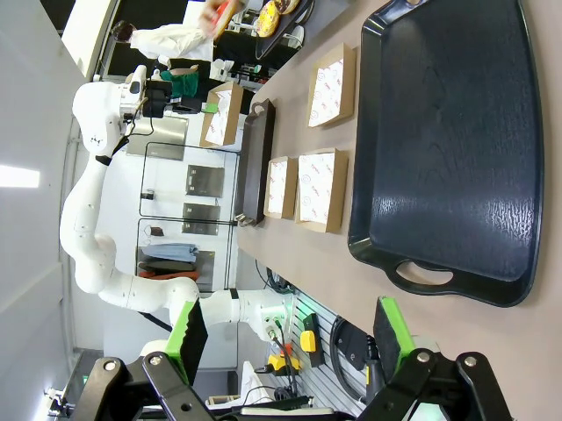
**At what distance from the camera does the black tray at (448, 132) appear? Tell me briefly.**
Along the camera's viewing axis, the black tray at (448, 132) is 12.5 inches out.

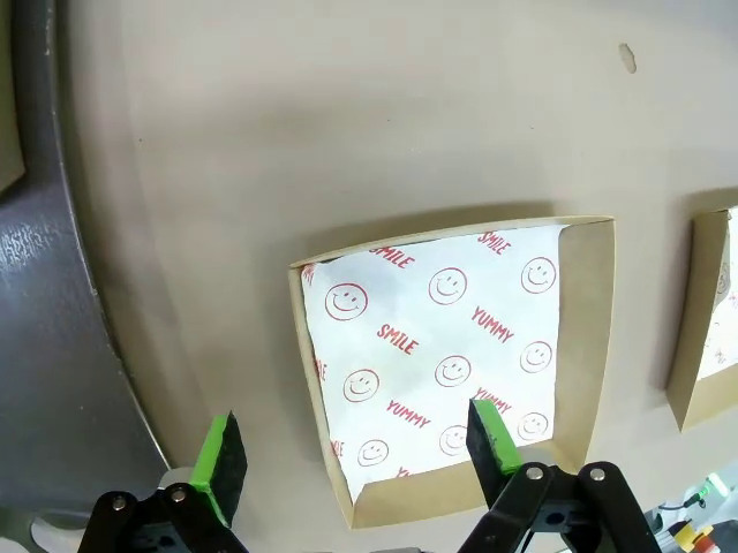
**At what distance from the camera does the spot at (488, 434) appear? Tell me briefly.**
Along the camera's viewing axis, the spot at (488, 434) is 4.5 inches out.

